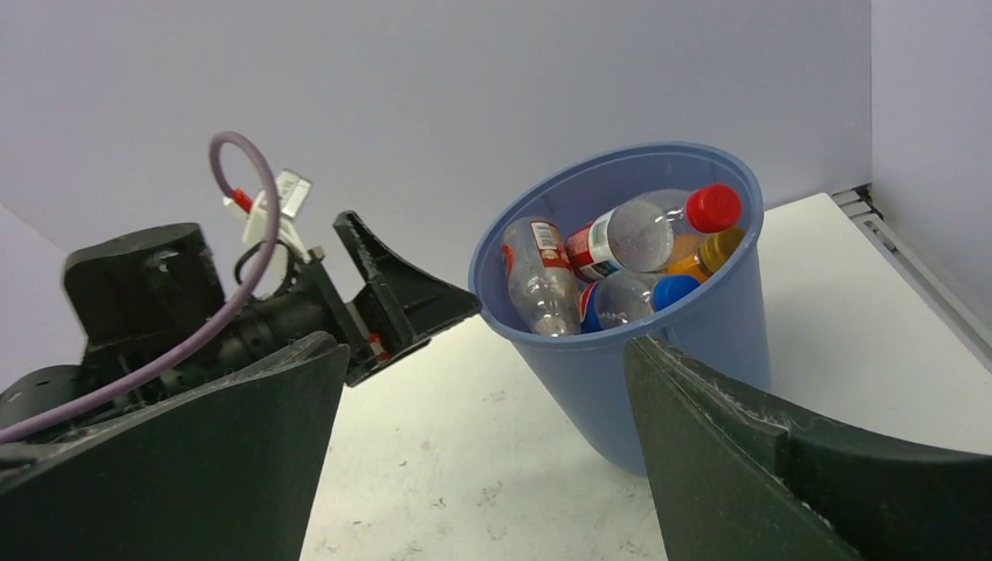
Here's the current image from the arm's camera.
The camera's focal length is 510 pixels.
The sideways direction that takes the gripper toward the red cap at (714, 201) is right.
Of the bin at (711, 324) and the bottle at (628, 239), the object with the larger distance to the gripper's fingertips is the bottle.
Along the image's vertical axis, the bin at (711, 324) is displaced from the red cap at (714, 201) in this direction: down.
